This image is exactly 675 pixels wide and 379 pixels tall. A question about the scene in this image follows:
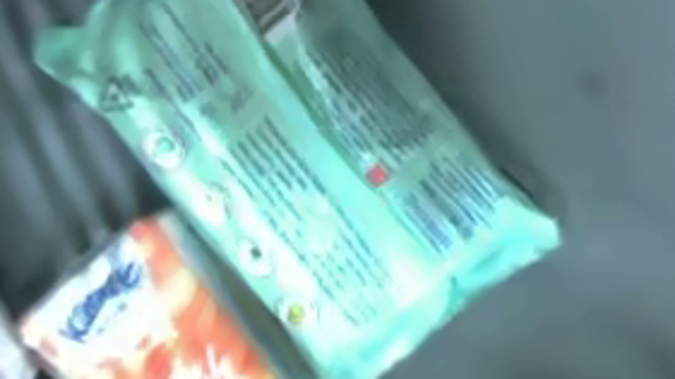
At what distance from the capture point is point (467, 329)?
0.788 ft

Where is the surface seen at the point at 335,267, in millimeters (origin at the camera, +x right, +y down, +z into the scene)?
(0, 21, 216)

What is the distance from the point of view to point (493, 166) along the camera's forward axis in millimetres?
217

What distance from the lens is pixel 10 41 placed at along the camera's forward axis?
0.237 m

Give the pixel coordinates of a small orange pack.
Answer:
[171, 373]

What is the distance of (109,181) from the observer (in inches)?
9.59

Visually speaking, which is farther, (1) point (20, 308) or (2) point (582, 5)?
(1) point (20, 308)

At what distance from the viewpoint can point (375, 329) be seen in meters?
0.220

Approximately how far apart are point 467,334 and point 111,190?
115 millimetres

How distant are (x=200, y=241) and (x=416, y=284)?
0.197 feet

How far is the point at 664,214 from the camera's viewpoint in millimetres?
226

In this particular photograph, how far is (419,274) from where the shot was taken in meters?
0.213

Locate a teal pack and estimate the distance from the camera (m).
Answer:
(301, 133), 0.209 m

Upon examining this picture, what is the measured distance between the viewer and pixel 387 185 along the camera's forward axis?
210 mm

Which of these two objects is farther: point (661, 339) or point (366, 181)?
point (661, 339)

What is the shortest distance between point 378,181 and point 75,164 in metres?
0.093

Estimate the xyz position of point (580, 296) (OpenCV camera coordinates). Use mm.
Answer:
(75, 33, 234)

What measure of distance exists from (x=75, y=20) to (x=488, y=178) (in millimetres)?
124
